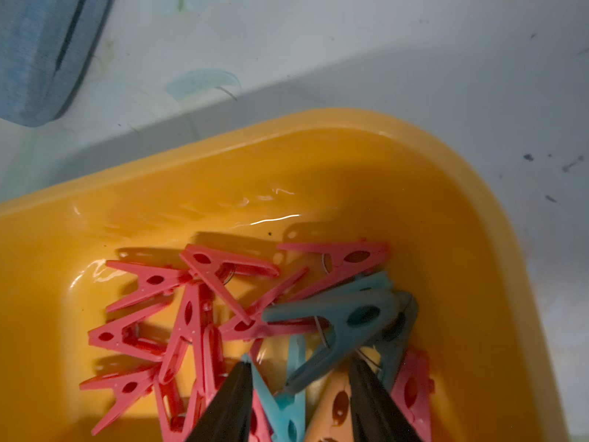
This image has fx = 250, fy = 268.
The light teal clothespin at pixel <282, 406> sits 117 millimetres from the camera.
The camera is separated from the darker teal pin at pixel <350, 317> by 105 millimetres.
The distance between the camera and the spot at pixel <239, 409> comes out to 79 millimetres.
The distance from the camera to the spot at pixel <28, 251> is 136 millimetres.
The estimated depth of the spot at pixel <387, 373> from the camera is 108 millimetres.
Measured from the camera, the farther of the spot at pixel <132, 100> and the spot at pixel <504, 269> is the spot at pixel <132, 100>.
